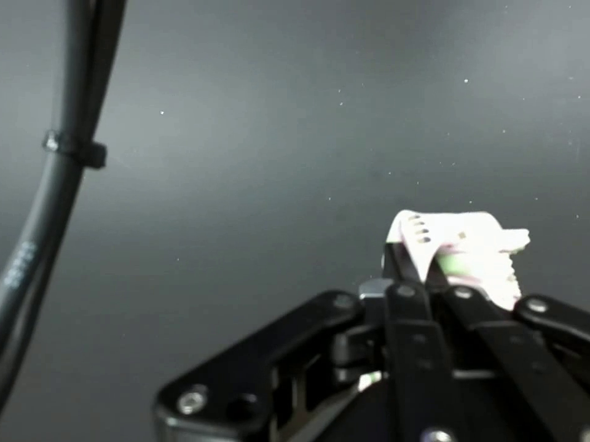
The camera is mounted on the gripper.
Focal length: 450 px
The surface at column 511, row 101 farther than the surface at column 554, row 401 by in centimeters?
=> Approx. 34 cm.
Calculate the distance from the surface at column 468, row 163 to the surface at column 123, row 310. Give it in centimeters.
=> Approx. 41 cm.
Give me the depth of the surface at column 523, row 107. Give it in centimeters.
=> Approx. 41 cm.
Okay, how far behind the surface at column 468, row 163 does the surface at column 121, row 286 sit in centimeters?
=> Approx. 11 cm.
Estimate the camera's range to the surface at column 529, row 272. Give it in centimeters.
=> Approx. 41 cm.
